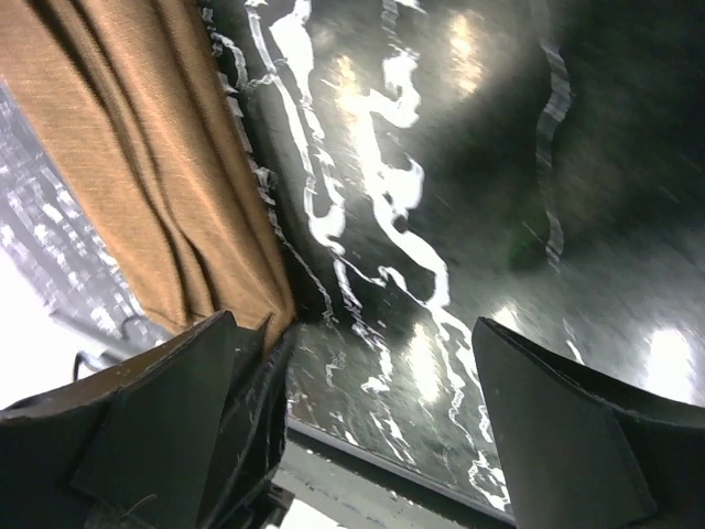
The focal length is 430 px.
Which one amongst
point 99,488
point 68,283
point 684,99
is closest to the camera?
point 99,488

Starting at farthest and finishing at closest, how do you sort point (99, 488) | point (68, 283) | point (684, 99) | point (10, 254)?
point (10, 254) → point (68, 283) → point (684, 99) → point (99, 488)

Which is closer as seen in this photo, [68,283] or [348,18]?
[348,18]

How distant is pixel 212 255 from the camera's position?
24.7 centimetres

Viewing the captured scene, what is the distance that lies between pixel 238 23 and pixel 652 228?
0.498 ft

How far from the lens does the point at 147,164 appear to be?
22.6 cm

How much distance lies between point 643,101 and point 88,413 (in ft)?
0.434

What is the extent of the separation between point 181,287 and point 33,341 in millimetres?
630

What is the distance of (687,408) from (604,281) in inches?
2.70

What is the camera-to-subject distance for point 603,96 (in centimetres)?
10.6

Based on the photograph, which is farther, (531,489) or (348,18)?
(348,18)

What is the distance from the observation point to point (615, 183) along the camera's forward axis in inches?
4.53

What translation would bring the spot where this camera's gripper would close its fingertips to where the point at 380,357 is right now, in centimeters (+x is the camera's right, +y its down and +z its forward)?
(1.4, 2.7, 7.8)

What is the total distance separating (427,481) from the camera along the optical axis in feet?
0.920

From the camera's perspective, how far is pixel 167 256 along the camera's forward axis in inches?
10.39

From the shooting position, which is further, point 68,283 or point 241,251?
point 68,283

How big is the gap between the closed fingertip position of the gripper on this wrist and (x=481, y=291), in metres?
0.052

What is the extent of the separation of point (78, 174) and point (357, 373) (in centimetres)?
20.2

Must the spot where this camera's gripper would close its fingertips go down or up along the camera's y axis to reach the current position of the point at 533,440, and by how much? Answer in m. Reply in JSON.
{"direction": "down", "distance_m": 0.019}

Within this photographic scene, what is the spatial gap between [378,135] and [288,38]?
4.6 cm

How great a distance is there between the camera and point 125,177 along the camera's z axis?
0.238 meters

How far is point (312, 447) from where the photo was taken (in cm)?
36.5

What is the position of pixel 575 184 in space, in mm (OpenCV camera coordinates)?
(62, -24, 121)

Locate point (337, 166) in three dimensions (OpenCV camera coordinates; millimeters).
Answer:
(-8, -40, 168)

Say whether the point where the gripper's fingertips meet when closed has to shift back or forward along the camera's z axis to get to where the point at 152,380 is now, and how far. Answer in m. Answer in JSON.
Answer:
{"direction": "back", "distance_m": 0.061}

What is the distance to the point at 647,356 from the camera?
139mm

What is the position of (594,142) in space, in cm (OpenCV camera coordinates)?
(6.2, -3.3, 11.2)
